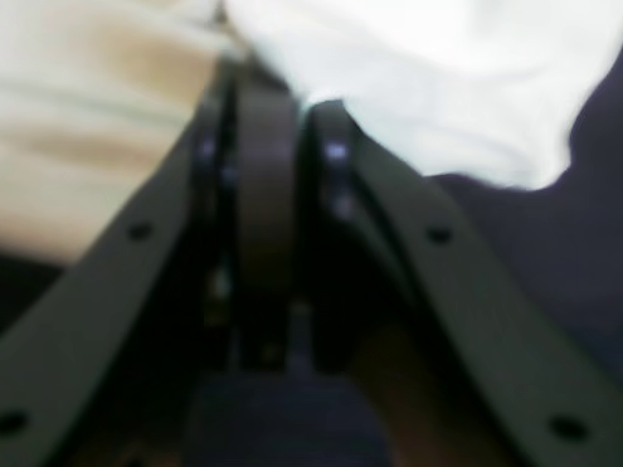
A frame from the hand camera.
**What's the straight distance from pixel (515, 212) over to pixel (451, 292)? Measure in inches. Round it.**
approx. 5 inches

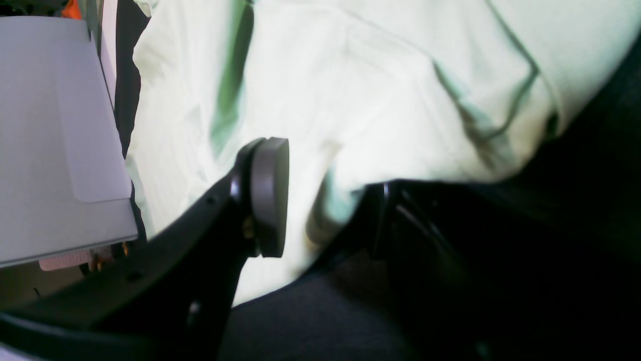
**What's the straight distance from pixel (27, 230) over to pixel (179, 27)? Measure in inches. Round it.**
approx. 22 inches

